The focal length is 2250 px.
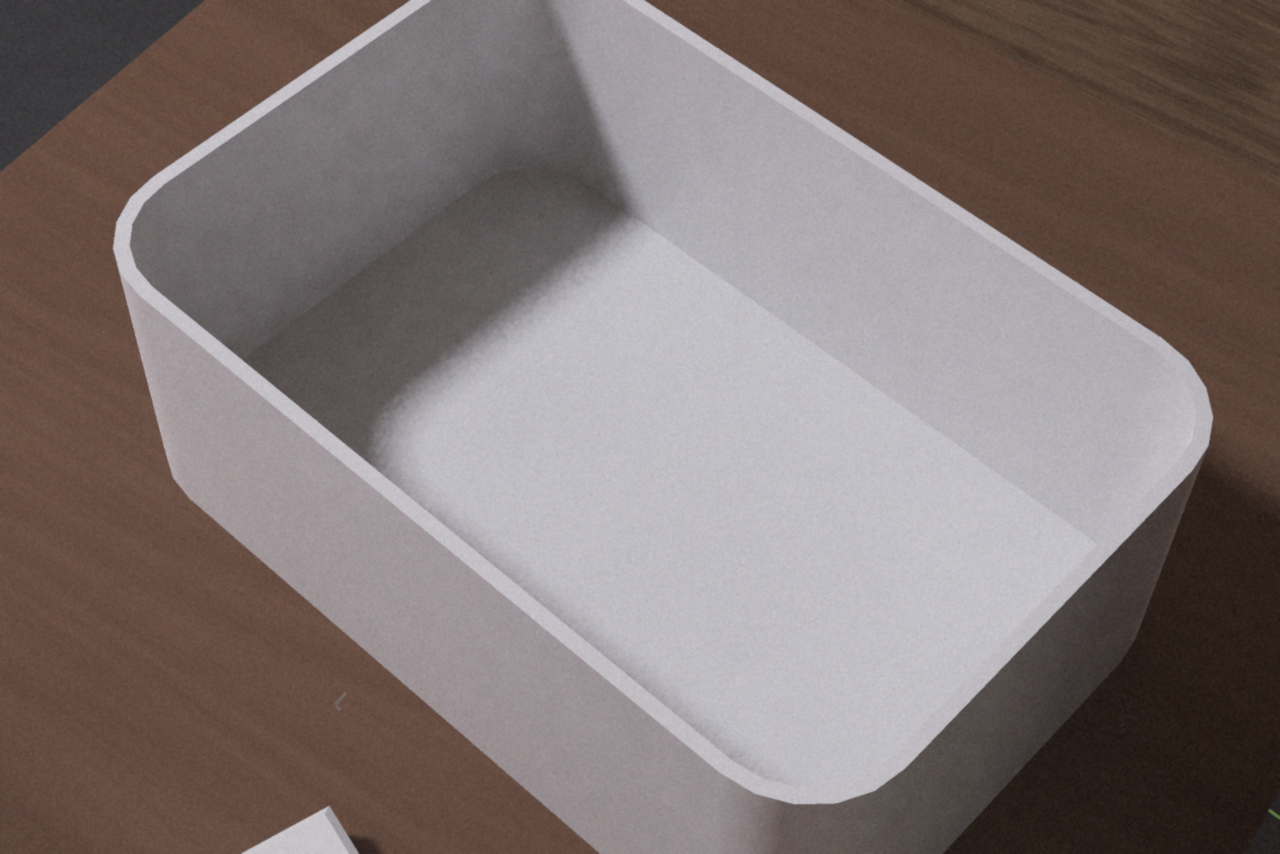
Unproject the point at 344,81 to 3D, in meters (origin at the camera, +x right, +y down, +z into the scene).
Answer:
(-0.067, -0.079, 0.511)

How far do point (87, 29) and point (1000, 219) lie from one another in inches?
56.99

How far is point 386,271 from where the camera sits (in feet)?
1.84

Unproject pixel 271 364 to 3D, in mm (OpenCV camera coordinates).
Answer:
(-89, -15, 544)

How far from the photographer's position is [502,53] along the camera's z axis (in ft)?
1.80

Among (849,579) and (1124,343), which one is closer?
(1124,343)

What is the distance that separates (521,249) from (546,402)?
4.9cm

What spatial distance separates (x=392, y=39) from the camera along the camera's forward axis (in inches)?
20.31

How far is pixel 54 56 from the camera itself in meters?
1.87

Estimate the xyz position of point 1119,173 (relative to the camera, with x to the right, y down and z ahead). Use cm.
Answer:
(12.6, -6.7, 59.1)

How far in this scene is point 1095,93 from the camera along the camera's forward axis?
836 millimetres

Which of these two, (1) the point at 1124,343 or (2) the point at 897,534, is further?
(2) the point at 897,534

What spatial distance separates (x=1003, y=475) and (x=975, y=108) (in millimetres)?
124

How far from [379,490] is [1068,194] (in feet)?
0.76

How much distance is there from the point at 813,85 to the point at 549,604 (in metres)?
0.18

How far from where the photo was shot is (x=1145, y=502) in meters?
0.44

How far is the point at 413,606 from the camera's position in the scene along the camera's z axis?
461 millimetres

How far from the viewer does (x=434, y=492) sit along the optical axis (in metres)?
0.52

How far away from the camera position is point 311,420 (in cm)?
44.6

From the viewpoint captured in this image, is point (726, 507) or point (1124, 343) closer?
point (1124, 343)

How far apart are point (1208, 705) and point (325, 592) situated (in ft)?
0.65
